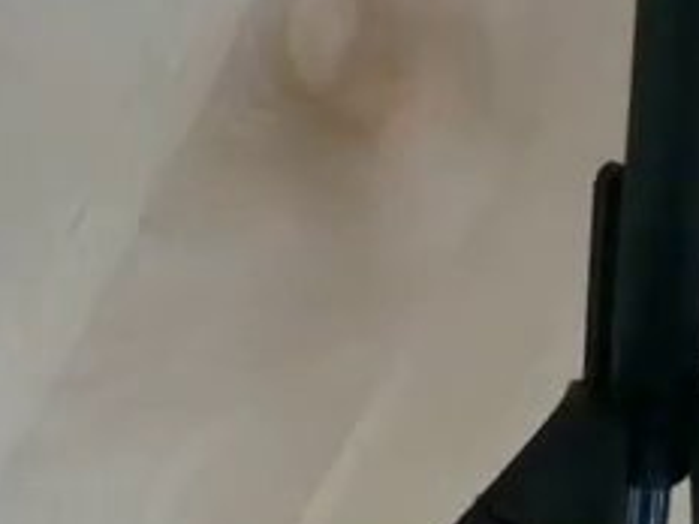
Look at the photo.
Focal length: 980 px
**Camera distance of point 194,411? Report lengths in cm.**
17.3 centimetres.

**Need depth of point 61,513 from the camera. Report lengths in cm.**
18.1 centimetres.

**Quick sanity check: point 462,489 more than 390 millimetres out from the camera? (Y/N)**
N.

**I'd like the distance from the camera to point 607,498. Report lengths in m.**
0.072 metres.

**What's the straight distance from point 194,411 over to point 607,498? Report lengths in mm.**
110 millimetres.

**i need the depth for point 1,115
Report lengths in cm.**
15.5 centimetres.

